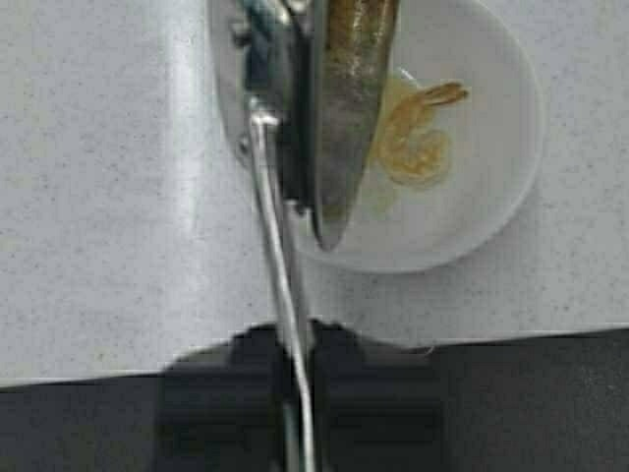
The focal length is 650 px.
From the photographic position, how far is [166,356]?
0.33 metres

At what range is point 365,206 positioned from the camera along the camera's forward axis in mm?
335

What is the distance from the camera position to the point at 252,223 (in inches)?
13.74
